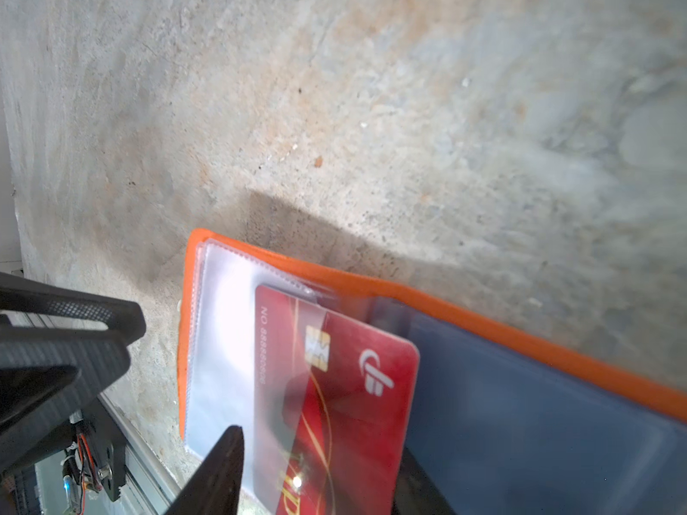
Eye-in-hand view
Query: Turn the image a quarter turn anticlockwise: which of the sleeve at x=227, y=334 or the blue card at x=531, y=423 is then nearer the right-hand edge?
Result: The blue card
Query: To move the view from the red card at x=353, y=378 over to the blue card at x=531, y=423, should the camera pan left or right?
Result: Right
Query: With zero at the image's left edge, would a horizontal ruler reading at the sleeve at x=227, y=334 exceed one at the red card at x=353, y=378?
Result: No
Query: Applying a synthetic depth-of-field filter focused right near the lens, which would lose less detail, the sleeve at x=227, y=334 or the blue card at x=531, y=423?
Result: The blue card
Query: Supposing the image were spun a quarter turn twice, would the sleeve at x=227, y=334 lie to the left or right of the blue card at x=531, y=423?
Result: Right
